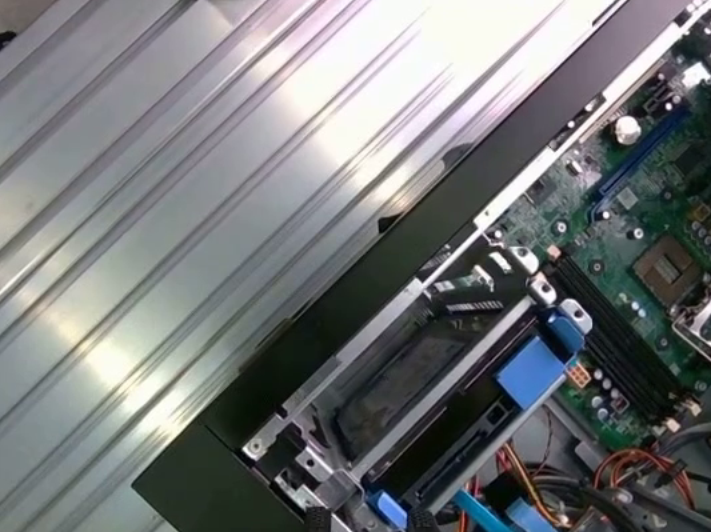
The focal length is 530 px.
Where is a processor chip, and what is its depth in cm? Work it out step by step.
Position in the image: (666, 268)
Edge pixels: (647, 249), (688, 290)
Apparent size = sqrt((688 - 647)**2 + (290 - 249)**2) = 58 px
True size ~ 4.2 cm
Depth = focal length * true size / apparent size = 530 * 4.2 / 58 = 38.4 cm
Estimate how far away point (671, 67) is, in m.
0.375
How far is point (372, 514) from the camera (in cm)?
21.6
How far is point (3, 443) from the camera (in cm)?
35.1
